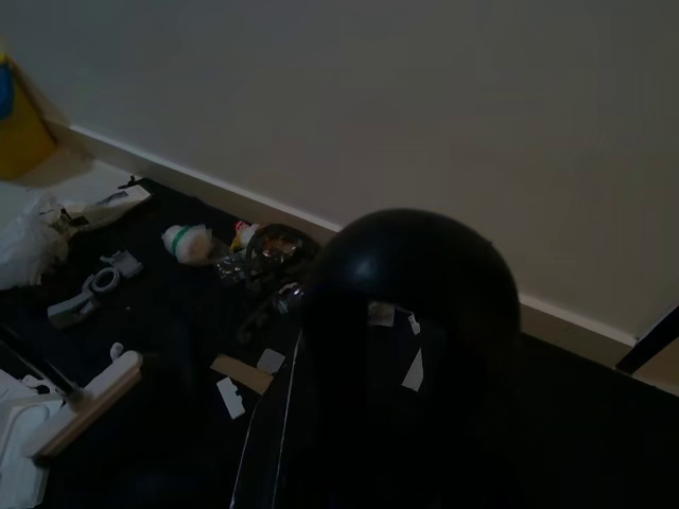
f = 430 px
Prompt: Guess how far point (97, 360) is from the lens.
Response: 70.8 cm.

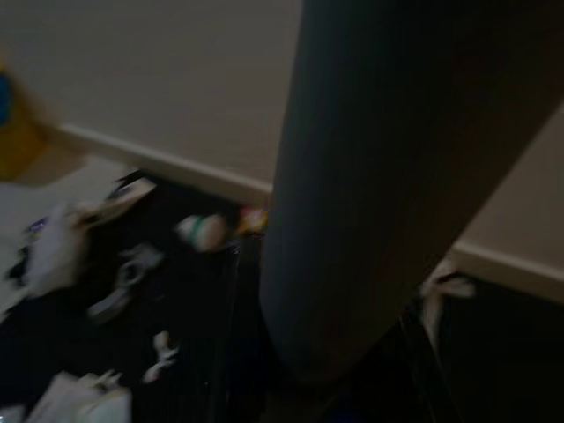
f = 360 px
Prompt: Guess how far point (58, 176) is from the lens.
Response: 88.3 cm.

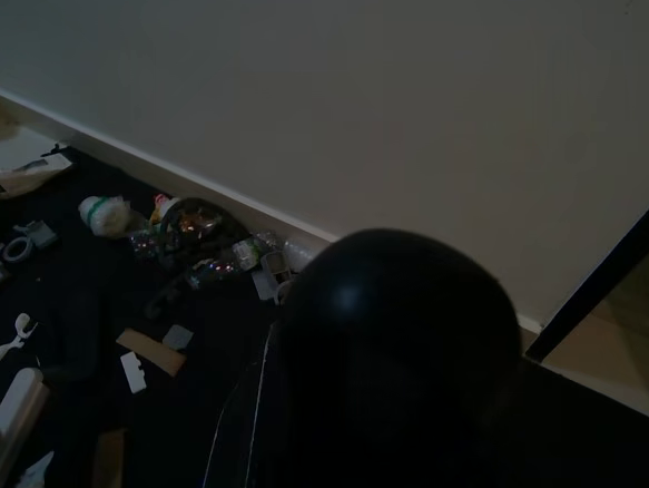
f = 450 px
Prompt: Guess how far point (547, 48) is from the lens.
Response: 39.2 cm.

